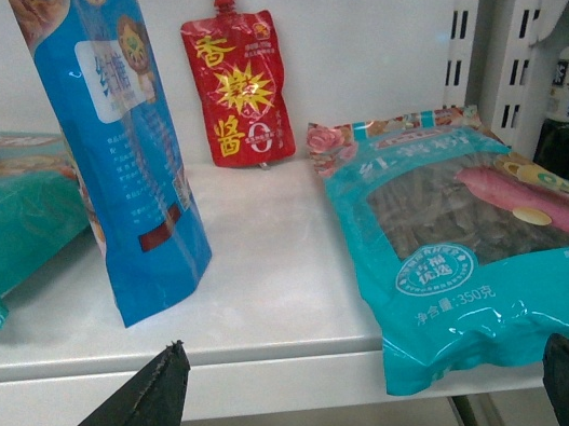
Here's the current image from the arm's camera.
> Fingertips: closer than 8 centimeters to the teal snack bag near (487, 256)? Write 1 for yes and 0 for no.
0
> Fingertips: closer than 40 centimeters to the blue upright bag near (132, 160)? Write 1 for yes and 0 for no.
1
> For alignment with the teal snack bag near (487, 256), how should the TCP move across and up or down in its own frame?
right by 7.9 centimeters / down by 4.0 centimeters
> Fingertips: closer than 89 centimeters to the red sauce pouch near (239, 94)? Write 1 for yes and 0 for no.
1
